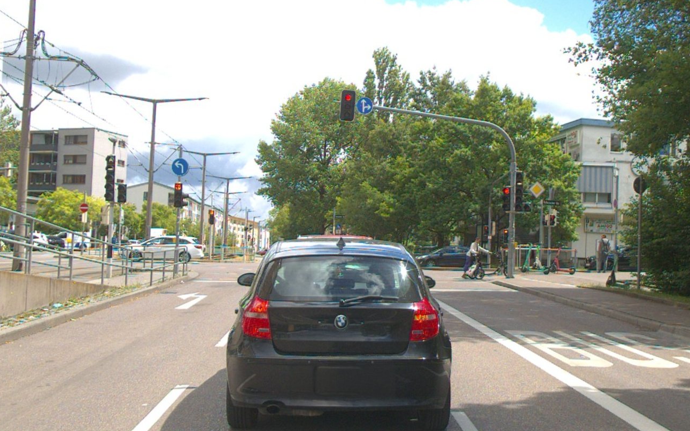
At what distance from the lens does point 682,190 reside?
884 inches

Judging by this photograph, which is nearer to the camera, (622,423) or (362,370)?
(362,370)

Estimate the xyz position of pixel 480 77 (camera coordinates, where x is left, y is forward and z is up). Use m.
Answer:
(-11.53, 73.31, 11.17)

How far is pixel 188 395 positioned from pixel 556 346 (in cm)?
593

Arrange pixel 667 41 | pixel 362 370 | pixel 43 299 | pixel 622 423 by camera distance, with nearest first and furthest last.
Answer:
pixel 362 370 < pixel 622 423 < pixel 43 299 < pixel 667 41

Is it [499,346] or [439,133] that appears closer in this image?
[499,346]

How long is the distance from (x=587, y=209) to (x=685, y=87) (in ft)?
161

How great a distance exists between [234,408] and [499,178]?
51750 mm

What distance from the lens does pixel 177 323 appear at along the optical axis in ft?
45.9

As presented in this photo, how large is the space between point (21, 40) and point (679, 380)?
70.5 ft

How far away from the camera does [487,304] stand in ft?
63.4

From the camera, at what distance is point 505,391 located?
8.28m

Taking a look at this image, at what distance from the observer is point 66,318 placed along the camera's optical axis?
45.3ft

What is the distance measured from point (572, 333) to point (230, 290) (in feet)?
37.3

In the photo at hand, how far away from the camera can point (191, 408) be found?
7.34 meters

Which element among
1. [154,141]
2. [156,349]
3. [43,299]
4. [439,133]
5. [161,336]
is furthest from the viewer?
[439,133]

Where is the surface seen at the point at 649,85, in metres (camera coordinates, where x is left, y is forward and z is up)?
(-5.50, 15.53, 2.24)

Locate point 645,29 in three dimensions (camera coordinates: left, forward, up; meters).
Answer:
(-7.94, 22.74, 4.70)

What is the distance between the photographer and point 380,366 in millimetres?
5970

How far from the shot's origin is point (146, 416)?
704cm

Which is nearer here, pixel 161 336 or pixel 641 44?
pixel 161 336

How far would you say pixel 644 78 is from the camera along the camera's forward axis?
17.4 meters

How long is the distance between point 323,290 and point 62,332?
21.4ft
